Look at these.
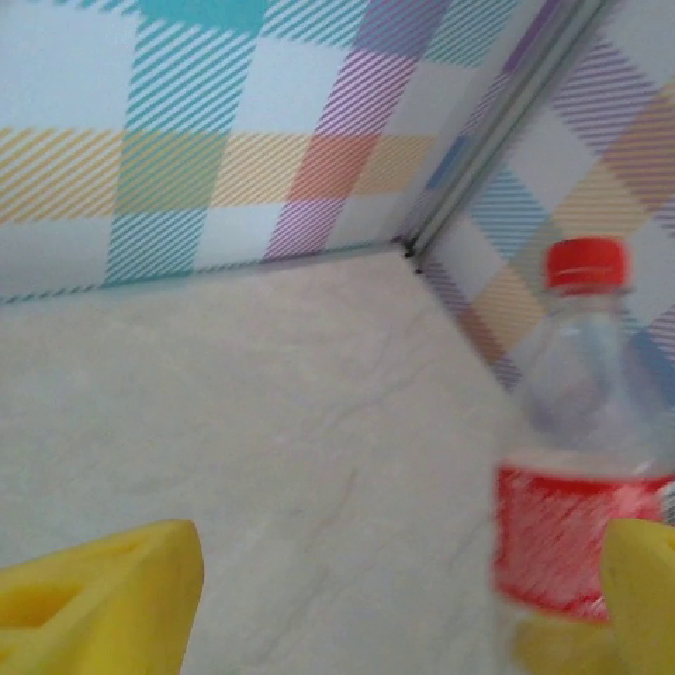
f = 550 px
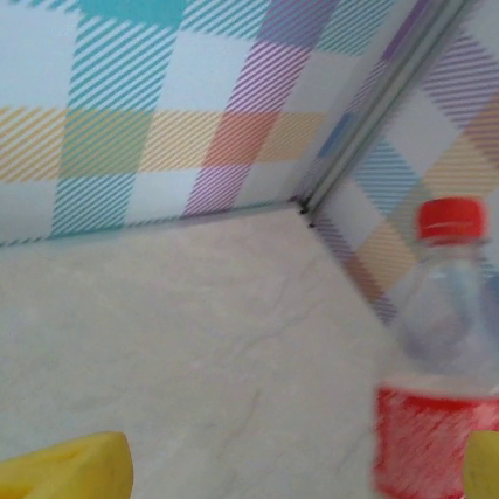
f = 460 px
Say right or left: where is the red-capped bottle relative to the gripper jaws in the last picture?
right
